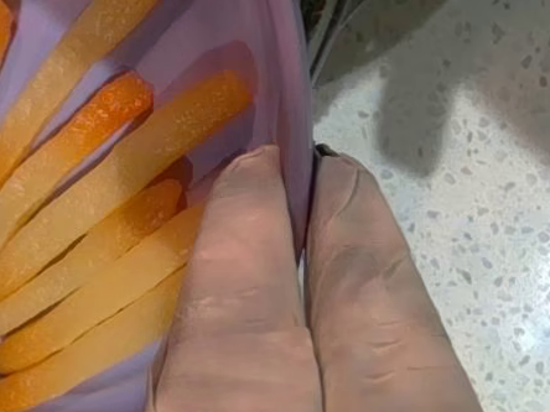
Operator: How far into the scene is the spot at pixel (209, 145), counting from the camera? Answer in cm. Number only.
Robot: 14
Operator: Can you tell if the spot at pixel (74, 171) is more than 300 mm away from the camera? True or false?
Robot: false
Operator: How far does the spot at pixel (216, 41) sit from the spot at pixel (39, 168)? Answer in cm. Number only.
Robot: 5
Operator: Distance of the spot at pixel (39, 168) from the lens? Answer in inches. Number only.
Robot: 6
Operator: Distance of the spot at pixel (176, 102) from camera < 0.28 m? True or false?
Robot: true
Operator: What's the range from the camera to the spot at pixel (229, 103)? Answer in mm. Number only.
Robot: 136
